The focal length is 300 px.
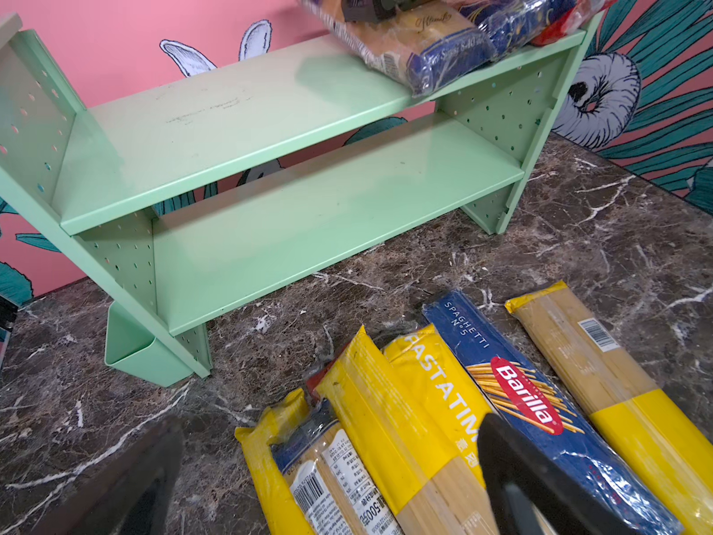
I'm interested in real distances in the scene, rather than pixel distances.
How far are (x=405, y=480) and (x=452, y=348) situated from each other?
0.500ft

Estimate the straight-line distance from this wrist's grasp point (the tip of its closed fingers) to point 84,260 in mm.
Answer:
237

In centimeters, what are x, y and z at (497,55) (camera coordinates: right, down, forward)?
(11.8, -16.7, 26.0)

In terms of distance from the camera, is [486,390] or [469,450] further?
[486,390]

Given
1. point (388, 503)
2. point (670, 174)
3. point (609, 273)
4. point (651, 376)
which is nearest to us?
point (388, 503)

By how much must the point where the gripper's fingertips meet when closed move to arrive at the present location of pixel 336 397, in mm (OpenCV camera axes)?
(-14, 86, 242)

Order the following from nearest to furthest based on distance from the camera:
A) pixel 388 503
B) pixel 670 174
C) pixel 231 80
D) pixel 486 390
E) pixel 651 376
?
1. pixel 388 503
2. pixel 231 80
3. pixel 486 390
4. pixel 651 376
5. pixel 670 174

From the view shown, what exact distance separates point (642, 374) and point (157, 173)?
51.8 cm

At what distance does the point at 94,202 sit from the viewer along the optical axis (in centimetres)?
20.0

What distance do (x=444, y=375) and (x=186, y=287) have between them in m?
0.30

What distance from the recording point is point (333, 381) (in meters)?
0.34

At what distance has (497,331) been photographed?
0.40 meters

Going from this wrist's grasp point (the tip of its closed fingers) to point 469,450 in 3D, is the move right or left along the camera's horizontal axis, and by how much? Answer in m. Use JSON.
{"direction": "right", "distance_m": 0.112}

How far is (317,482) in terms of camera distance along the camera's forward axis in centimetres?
28.7

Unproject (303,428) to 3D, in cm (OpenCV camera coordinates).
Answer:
(-5.7, 15.6, 31.4)

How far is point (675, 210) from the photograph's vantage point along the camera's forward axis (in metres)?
0.54

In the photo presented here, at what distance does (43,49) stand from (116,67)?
0.16 meters

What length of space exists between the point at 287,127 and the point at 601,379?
0.41 m

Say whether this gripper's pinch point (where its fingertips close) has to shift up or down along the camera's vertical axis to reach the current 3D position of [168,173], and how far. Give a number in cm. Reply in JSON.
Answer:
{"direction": "up", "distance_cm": 11.6}

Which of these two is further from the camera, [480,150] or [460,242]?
[460,242]

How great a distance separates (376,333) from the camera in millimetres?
434

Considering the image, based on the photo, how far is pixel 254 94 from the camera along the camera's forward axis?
284 millimetres

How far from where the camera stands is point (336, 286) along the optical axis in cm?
48.5

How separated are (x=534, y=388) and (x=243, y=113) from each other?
0.40 m

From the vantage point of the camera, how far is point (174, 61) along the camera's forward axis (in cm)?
41.7

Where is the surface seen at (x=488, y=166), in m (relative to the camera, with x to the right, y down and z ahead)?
(0.181, -0.132, 0.435)

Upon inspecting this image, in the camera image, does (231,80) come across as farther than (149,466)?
Yes
